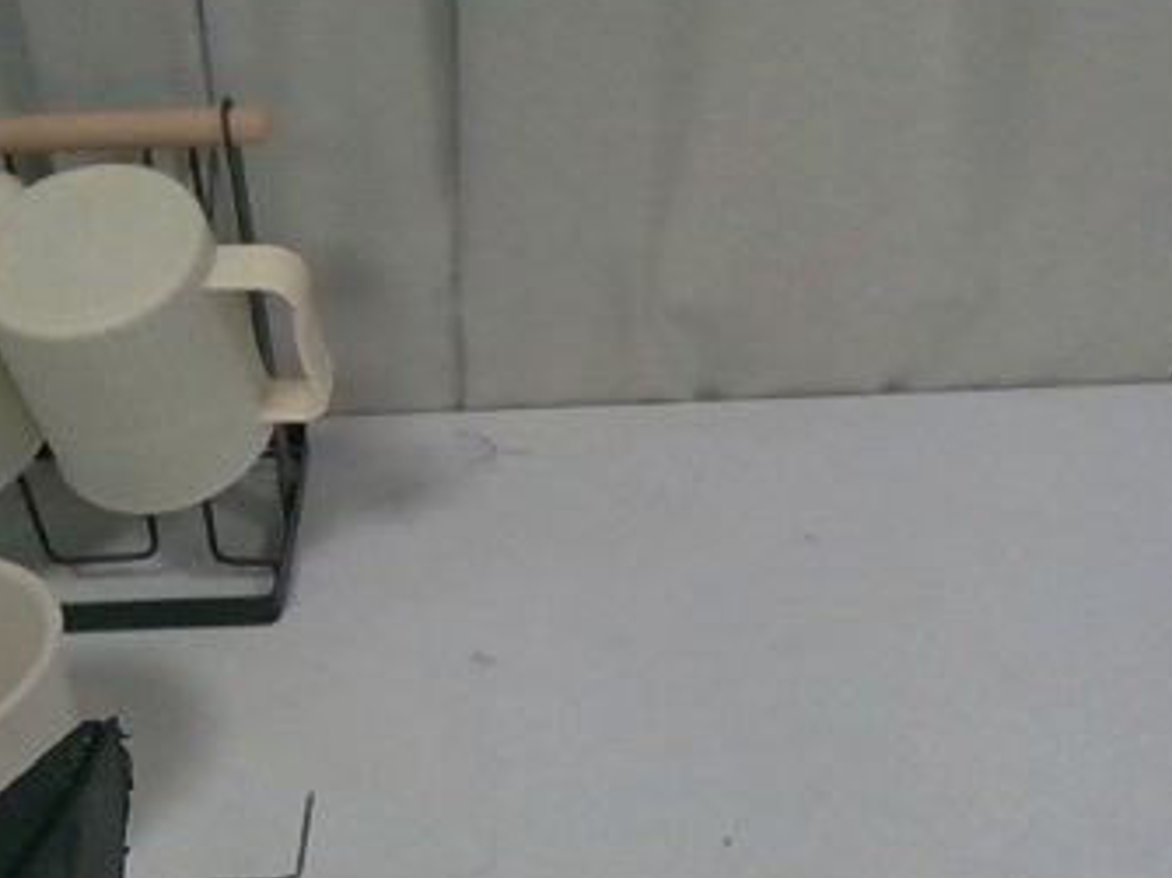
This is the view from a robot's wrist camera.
Looking at the cup at column 110, row 292, how wide is it, in m? Just the number. 0.096
i need the depth for the cup at column 110, row 292
(Unit: m) Just the number. 0.425
